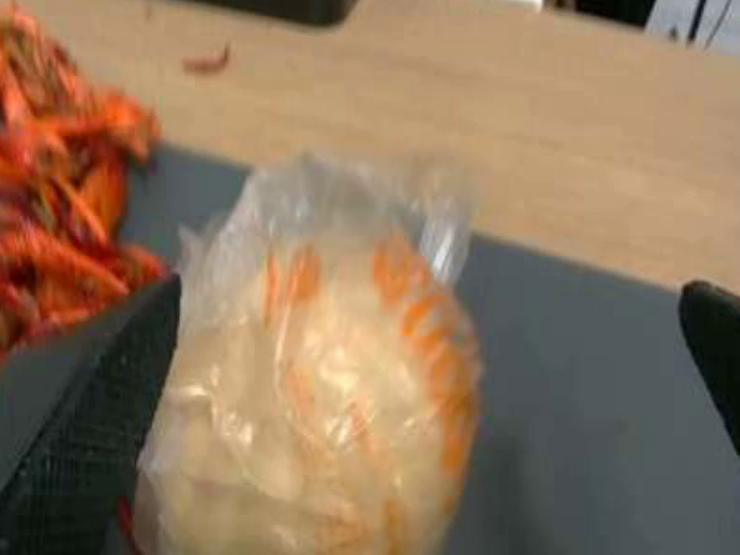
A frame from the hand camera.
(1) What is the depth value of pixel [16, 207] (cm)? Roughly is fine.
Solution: It's 18 centimeters away.
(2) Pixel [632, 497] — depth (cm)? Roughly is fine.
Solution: Maybe 16 centimeters.
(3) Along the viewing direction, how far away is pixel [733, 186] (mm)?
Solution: Its depth is about 254 millimeters.
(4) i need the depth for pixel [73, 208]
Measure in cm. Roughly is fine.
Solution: I'd say 18 centimeters.
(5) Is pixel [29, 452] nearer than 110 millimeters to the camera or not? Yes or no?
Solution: Yes.
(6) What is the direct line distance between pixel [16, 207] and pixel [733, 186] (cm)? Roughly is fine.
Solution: Estimated: 27 centimeters.
